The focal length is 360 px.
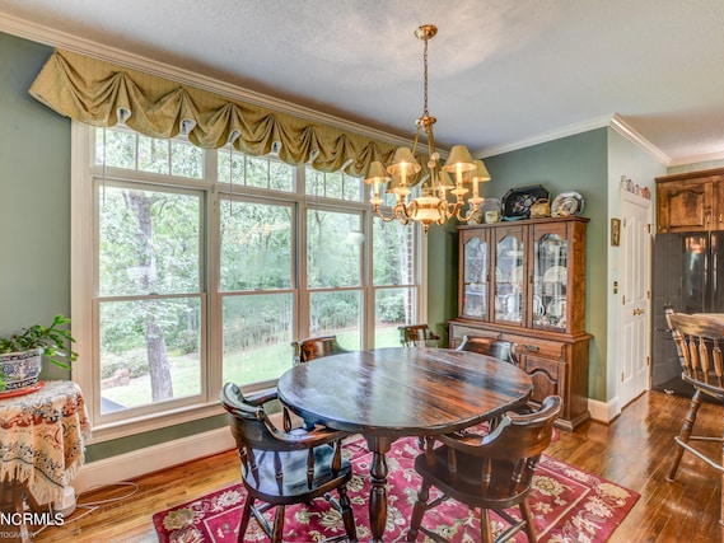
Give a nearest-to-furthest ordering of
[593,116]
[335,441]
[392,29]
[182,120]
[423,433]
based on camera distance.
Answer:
[423,433] → [335,441] → [392,29] → [182,120] → [593,116]

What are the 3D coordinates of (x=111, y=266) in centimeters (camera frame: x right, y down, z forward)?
(-164, -3, 231)

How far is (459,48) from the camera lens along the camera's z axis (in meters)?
2.16

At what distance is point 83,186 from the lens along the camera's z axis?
7.12ft

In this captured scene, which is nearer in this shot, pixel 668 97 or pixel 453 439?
pixel 453 439

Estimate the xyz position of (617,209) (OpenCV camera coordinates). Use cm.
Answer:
(237, -58, 336)

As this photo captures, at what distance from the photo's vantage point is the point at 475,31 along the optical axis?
78.5 inches

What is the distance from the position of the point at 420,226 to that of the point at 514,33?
2141 mm

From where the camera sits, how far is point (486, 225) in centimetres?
375

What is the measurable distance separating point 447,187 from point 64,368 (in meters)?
2.40

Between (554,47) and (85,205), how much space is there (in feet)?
9.86

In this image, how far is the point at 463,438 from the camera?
1578 millimetres

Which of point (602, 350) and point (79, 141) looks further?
point (602, 350)

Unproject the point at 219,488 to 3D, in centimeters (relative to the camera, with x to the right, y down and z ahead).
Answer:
(-90, 138, 225)

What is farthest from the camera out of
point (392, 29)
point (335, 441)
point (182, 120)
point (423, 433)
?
point (182, 120)

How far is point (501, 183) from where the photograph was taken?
158 inches

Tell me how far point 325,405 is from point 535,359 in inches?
95.7

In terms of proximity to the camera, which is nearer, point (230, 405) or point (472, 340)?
point (230, 405)

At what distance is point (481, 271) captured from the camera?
387cm

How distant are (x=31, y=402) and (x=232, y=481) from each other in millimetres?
1233

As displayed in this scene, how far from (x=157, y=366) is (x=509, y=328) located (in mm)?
3055

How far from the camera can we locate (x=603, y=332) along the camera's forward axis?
3260mm

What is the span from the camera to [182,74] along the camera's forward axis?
2441mm
